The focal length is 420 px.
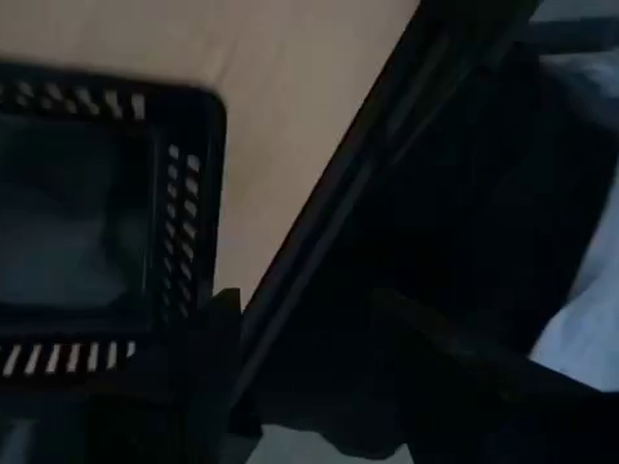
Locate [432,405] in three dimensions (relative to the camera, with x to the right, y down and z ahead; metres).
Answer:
(0.022, 0.031, 0.076)

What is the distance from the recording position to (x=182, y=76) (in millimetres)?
175

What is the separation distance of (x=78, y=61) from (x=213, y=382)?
14.6 cm

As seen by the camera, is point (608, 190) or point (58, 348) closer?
point (58, 348)

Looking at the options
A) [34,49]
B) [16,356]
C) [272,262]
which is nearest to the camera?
[34,49]

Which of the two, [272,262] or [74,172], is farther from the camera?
[272,262]

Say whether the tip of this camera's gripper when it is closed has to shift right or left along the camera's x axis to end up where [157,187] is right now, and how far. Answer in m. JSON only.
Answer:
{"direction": "left", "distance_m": 0.069}

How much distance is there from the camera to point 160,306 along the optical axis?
0.201m

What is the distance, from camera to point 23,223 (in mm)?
164

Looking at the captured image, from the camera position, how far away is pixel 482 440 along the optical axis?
6.2 centimetres

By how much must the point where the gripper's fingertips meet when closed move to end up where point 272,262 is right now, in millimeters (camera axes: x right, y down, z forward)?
(-21, -4, 114)

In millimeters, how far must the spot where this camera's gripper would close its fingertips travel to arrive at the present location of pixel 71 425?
80

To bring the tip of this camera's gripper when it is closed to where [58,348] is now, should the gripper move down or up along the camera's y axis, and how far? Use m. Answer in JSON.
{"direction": "down", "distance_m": 0.035}

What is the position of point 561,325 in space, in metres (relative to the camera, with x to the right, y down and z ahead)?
(0.188, 0.070, 0.328)

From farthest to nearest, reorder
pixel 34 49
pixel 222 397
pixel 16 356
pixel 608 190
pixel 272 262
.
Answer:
pixel 608 190, pixel 272 262, pixel 16 356, pixel 34 49, pixel 222 397

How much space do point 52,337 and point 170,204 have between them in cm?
8.5

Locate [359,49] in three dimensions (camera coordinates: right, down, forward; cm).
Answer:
(2.3, -8.7, 20.3)

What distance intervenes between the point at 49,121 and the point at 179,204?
61mm

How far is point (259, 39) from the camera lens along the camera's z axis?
0.184 m

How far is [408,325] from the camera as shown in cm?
8.4

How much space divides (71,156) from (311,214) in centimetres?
11.6

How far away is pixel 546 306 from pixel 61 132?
33.5cm

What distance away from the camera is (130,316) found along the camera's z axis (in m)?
0.198

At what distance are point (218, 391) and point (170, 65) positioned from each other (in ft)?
0.470

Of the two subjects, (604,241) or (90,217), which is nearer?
(90,217)

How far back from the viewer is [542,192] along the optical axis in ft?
0.991

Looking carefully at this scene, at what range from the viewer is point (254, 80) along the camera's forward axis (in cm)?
18.9
